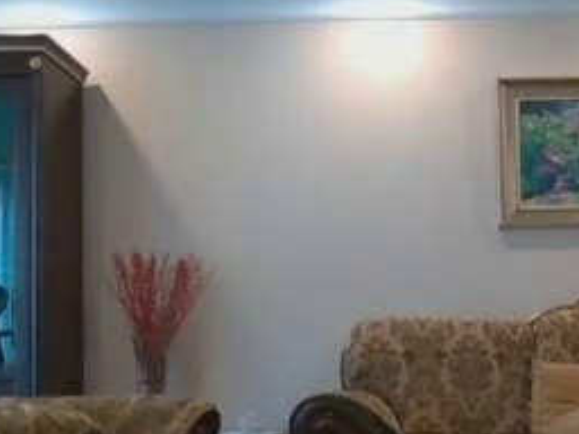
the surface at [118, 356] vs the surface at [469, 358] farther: the surface at [118, 356]
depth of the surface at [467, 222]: 3.84 meters
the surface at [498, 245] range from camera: 3.80 meters
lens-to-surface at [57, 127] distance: 3.93 meters
